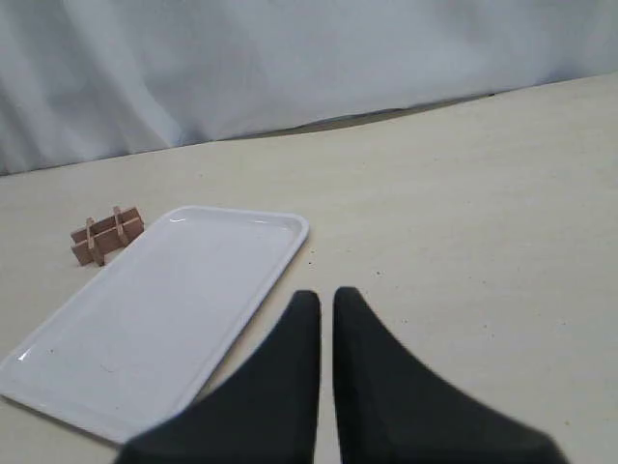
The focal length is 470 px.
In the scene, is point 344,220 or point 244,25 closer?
point 344,220

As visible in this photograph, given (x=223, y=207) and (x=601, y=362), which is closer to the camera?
(x=601, y=362)

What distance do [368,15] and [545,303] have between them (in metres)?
0.417

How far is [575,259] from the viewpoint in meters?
0.374

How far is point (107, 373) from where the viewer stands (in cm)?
37.6

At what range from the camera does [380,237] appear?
0.449m

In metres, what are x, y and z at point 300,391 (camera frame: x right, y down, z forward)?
(-0.001, 0.027, 0.071)

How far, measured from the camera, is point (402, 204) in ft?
1.602

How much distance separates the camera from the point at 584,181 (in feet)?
1.499

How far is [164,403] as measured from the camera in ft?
1.114

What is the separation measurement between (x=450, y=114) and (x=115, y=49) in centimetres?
46.2

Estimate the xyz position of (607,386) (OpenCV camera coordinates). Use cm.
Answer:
(17.7, 10.3, 28.4)

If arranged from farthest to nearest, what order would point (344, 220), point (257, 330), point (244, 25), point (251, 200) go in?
1. point (244, 25)
2. point (251, 200)
3. point (344, 220)
4. point (257, 330)

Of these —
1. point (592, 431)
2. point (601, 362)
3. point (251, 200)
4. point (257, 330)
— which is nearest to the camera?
point (592, 431)

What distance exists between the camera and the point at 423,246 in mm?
425

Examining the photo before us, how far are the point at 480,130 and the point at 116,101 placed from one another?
50.4 centimetres

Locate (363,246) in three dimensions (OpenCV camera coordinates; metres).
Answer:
(0.052, 0.031, 0.443)

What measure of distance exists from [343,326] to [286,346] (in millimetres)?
14

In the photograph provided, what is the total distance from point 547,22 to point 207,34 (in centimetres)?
43.8

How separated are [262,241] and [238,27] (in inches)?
12.01

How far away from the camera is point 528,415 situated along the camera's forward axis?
0.279 meters

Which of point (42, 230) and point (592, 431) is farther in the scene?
point (42, 230)

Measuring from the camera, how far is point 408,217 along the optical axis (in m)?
0.466
